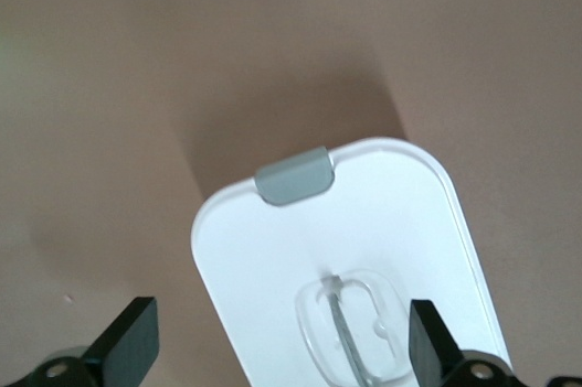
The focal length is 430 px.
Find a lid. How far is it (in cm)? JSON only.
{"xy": [315, 251], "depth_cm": 36.8}
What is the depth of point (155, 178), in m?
0.54
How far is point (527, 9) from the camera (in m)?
0.45
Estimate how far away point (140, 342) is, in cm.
13.6
